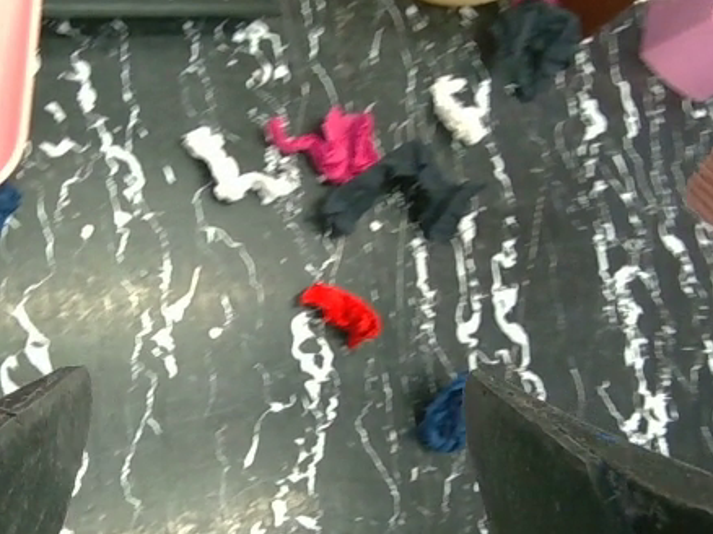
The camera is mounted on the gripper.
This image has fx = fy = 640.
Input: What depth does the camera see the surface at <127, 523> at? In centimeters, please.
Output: 31.5 centimeters
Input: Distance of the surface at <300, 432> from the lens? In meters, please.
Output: 0.379 meters
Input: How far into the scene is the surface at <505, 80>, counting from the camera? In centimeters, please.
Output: 53.3 centimeters
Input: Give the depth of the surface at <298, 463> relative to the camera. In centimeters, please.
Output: 37.4 centimeters
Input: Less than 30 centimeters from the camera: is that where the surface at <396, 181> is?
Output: no
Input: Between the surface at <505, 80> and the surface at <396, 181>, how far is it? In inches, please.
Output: 5.9 inches
